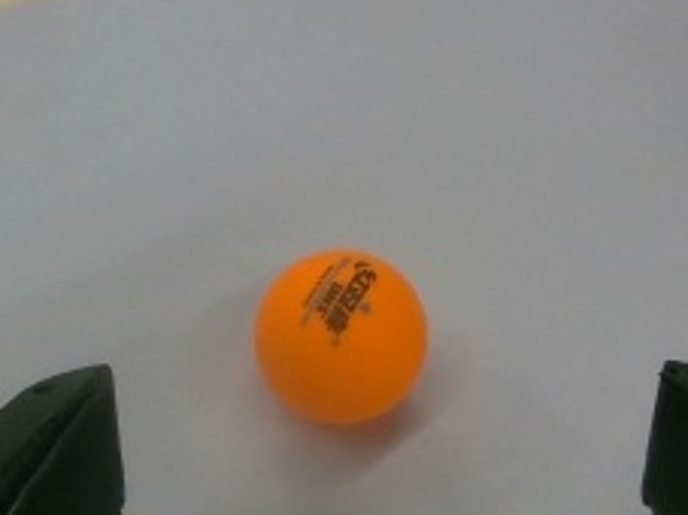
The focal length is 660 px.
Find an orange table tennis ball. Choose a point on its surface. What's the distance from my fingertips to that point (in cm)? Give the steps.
Where the fingertips would meet: pixel (374, 401), depth: about 11.4 cm
Orange table tennis ball: pixel (344, 337), depth: about 13.5 cm
Ahead = object depth - fingertip depth = 13.5 - 11.4 = 2.1 cm
Right of the fingertips: about -0.4 cm
Down from the fingertips: about -1.2 cm
Distance = sqrt(ahead^2 + right^2 + down^2) = sqrt(2.1^2 + (-0.4)^2 + (-1.2)^2) = 2.5 cm
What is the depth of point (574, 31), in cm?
27.1
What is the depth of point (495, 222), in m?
0.21
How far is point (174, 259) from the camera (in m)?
0.19
